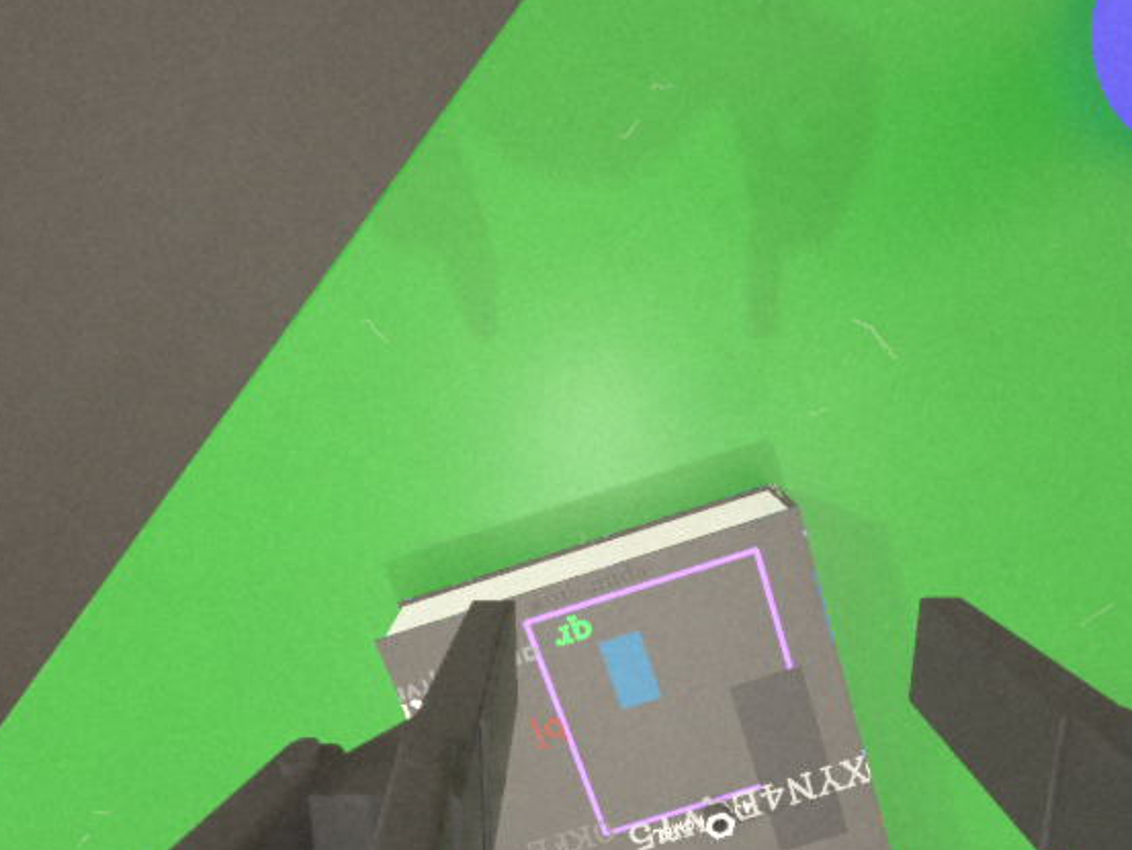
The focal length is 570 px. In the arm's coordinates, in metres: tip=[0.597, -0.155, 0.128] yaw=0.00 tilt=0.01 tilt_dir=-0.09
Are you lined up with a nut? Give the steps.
Nut: at (719, 814)
Spot straight below the gripper: (651, 496)
Offset right in the image ≈ 0.023 m
Offset up in the image ≈ -0.108 m
Image right, in the arm's axes = (cos(yaw), sin(yaw)) = (cos(0.00), sin(0.00)) = (1.000, 0.000)
Image up, in the arm's axes = (-sin(yaw), cos(yaw)) = (0.000, 1.000)
Move = offset right × image right + offset up × image up = 0.023 × (1.000, 0.000) + (-0.108) × (0.000, 1.000) = (0.023, -0.108) m
Target = tip + move = (0.597, -0.155) + (0.023, -0.108) = (0.620, -0.263) m
Length of the move = √(0.023² + (-0.108)²) = 0.110 m
Lined up (within 0.02 m)? 0.110 ≥ 0.02, so no
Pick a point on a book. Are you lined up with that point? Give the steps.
Book: at (672, 721)
Spot straight below the gripper: (651, 496)
Offset right in the image ≈ 0.006 m
Offset up in the image ≈ -0.075 m
Image right, in the arm's axes = (cos(yaw), sin(yaw)) = (cos(0.00), sin(0.00)) = (1.000, 0.000)
Image up, in the arm's axes = (-sin(yaw), cos(yaw)) = (0.000, 1.000)
Move = offset right × image right + offset up × image up = 0.006 × (1.000, 0.000) + (-0.075) × (0.000, 1.000) = (0.006, -0.075) m
Target = tip + move = (0.597, -0.155) + (0.006, -0.075) = (0.603, -0.230) m
Length of the move = √(0.006² + (-0.075)²) = 0.075 m
Lined up (within 0.02 m)? 0.075 ≥ 0.02, so no
